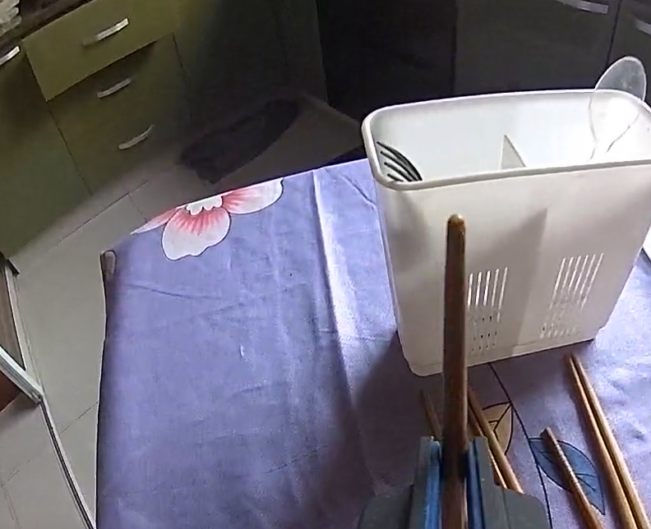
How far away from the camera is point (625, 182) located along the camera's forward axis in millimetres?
193

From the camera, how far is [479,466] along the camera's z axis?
10.0 cm

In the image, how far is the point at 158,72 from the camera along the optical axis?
1599 mm

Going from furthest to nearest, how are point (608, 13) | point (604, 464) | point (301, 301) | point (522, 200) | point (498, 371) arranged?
point (608, 13) > point (301, 301) > point (498, 371) > point (604, 464) > point (522, 200)

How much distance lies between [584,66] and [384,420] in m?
0.85

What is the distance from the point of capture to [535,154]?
0.25 m

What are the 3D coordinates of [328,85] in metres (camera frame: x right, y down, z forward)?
(-0.014, -0.635, 1.735)

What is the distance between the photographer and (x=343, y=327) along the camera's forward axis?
347 millimetres

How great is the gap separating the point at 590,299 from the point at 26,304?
1.77 m

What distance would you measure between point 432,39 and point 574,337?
1.08m

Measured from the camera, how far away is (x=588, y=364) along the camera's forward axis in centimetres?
29.1

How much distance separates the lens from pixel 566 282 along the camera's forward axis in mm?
248

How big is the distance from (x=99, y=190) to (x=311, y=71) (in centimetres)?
87.4

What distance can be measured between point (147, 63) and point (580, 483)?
1.72 m

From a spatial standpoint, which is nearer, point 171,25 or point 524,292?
point 524,292

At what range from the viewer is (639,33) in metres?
0.69

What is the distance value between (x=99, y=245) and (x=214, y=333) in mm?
1490

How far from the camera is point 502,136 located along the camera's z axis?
0.796ft

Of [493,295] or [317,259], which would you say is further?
[317,259]

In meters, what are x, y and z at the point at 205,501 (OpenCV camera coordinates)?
(-0.080, 0.139, 0.281)

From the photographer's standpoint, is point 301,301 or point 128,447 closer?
point 128,447

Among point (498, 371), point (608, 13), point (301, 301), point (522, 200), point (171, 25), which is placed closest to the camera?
point (522, 200)

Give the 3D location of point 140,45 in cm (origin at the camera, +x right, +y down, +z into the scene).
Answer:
(-61.2, -68.8, 142.3)
